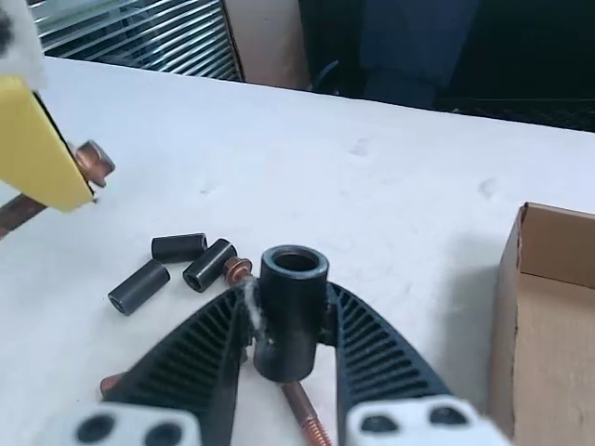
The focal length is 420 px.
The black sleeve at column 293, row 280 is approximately 2 cm in width.
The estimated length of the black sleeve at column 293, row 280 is 4 cm.
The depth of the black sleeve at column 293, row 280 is 11 cm.
